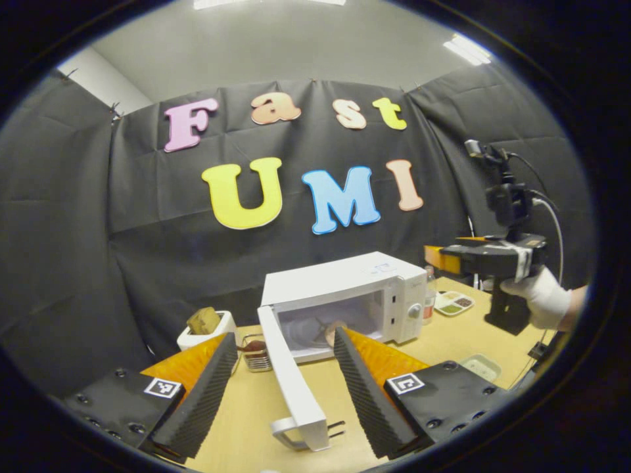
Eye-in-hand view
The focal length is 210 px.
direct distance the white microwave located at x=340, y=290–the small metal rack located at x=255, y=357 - 35.0 centimetres
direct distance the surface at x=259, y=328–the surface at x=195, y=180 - 80.6 centimetres
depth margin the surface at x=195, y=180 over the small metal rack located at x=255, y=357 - 28.8 centimetres
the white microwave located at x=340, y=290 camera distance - 50.4 centimetres
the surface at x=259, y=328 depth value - 80.7 centimetres
